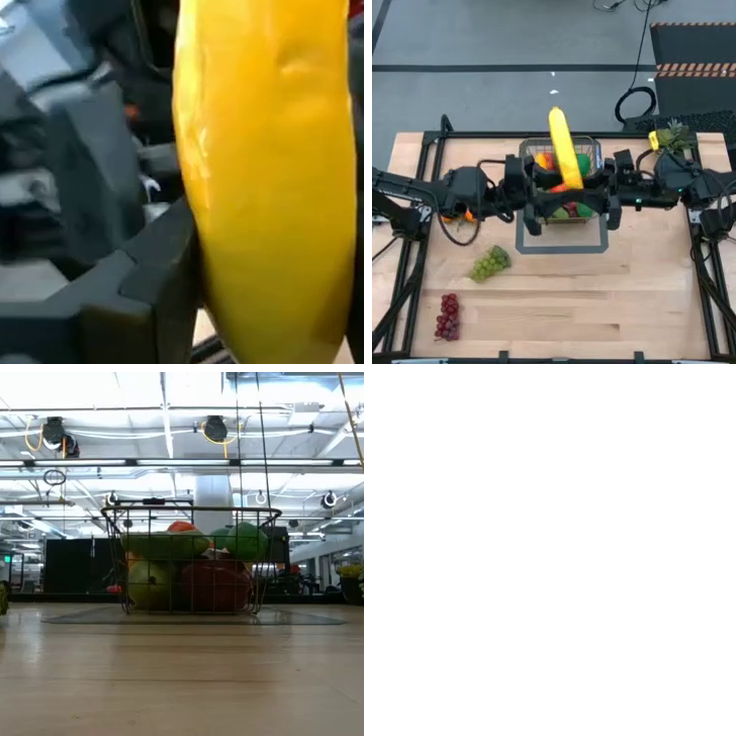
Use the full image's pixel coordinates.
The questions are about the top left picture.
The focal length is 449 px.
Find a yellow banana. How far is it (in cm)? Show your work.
Position in the image: (269, 104)
Edge pixels: (174, 130), (353, 130)
Span in the image = 353 − 174 = 179 px
Real span ≈ 3.1 cm
Distance = focal length × real span / span in the image = 449 × 3.1 / 179 = 7.8 cm
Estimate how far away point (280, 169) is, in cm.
7.5
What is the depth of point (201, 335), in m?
0.766
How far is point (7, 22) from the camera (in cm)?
475.6
